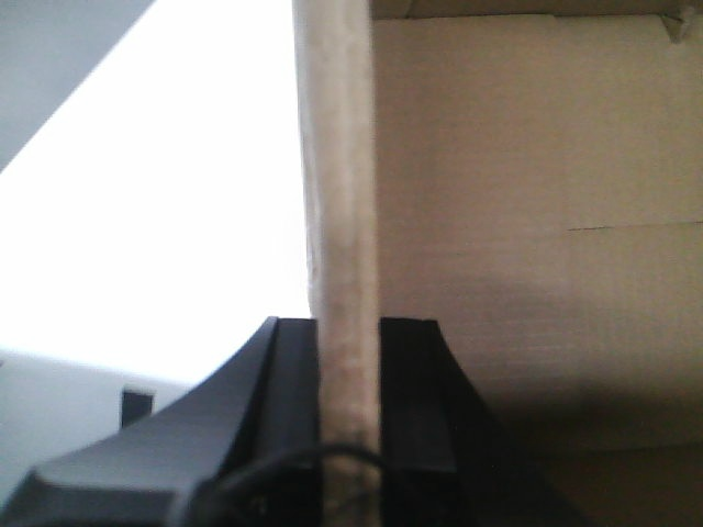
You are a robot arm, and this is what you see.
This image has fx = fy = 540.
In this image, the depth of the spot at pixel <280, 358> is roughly 9.9 cm.
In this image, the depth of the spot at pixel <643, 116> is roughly 31.8 cm.
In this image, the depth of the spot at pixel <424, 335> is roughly 10.4 cm.
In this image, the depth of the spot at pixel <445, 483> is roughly 6.9 cm.
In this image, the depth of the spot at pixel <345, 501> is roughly 7.8 cm.
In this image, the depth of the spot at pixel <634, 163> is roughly 31.4 cm.
